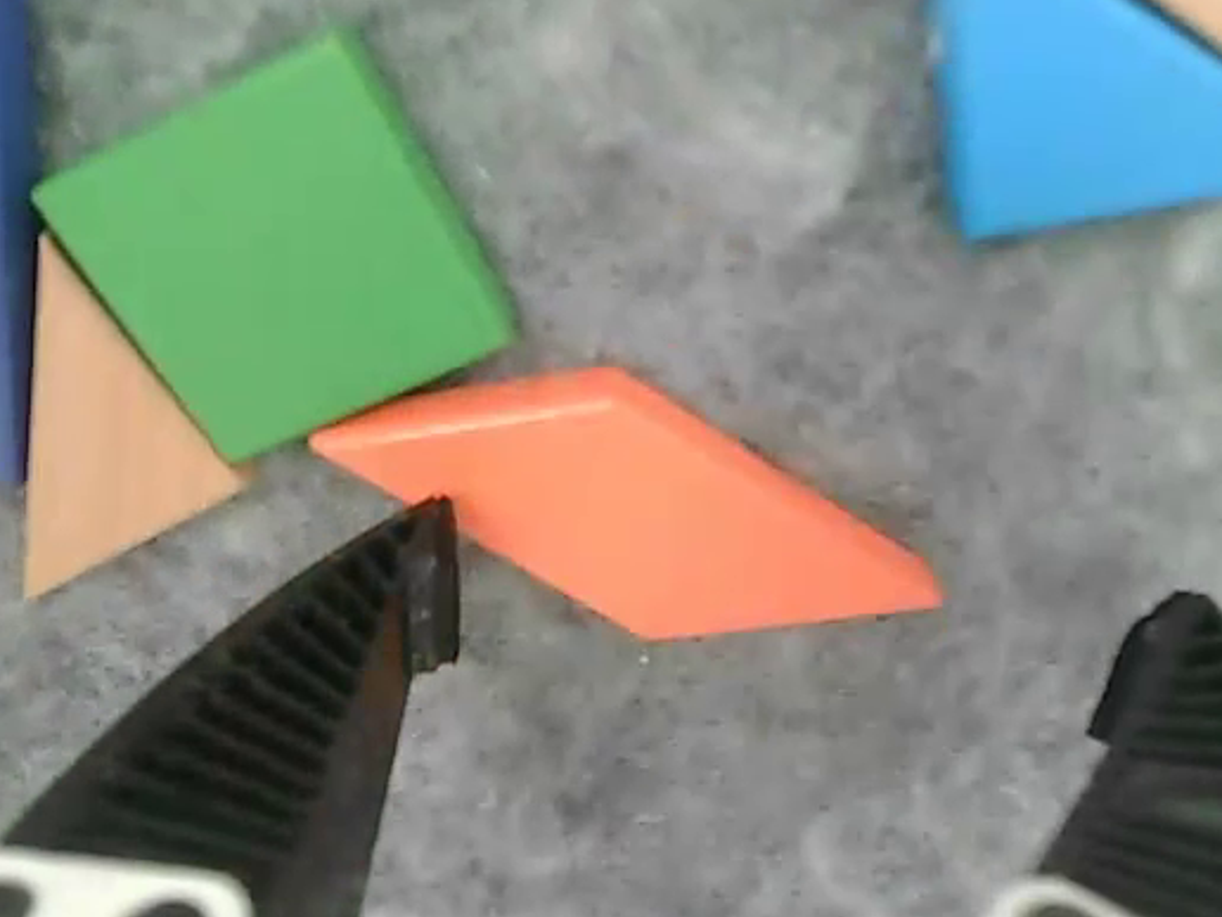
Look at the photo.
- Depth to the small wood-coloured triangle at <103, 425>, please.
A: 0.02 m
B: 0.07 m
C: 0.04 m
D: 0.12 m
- D
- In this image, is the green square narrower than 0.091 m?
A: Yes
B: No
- A
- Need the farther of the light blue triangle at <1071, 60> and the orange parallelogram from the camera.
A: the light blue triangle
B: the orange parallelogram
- B
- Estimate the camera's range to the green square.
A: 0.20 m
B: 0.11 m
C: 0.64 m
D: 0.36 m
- B
